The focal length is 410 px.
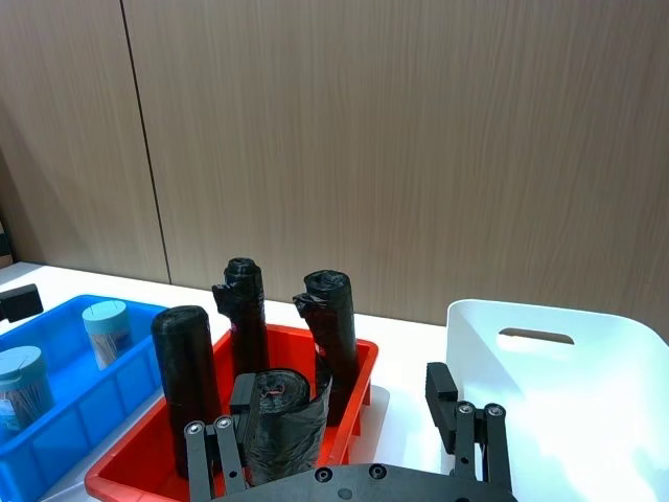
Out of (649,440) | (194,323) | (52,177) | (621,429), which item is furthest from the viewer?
(52,177)

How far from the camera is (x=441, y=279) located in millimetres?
609

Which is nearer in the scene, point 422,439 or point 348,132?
point 422,439

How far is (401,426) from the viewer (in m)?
0.444

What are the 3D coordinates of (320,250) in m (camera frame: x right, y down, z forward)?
(-0.019, -0.002, 0.651)

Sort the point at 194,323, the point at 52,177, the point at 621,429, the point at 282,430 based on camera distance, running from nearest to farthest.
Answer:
1. the point at 282,430
2. the point at 194,323
3. the point at 621,429
4. the point at 52,177

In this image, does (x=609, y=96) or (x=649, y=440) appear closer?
(x=649, y=440)

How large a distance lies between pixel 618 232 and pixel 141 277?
780 millimetres

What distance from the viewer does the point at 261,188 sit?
0.642 m

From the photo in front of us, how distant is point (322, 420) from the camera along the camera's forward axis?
25.5 cm

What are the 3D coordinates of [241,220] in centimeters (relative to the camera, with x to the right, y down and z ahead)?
(-14.8, -5.1, 67.4)

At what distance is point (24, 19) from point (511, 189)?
2.589ft

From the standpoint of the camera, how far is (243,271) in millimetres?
436

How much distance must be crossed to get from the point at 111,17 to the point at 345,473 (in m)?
0.732

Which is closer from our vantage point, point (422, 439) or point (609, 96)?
point (422, 439)

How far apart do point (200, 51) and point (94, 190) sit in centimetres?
33.5

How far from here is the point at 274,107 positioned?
590 millimetres

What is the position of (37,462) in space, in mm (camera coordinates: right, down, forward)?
(-253, 181, 350)

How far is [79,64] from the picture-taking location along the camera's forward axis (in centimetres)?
65.5

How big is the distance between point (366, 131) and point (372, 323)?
28.9 centimetres

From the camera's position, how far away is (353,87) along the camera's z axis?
0.547 metres

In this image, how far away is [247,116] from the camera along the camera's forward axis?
60.8 cm

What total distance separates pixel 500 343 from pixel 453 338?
6.0cm
